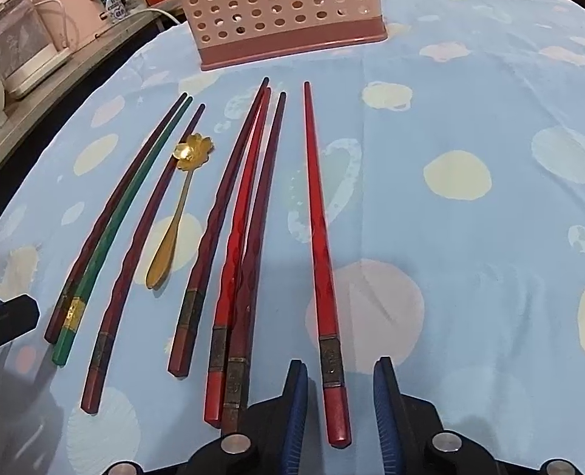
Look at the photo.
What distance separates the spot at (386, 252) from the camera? Roughly 6.1in from the viewpoint.
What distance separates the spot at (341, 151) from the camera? Roughly 8.1in from the viewpoint.
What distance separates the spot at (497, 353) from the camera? Roughly 4.5in from the viewpoint.
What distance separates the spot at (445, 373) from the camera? Roughly 4.6in from the viewpoint.
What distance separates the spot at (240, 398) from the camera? Roughly 5.0in from the viewpoint.
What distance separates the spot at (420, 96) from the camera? Roughly 8.8in from the viewpoint.
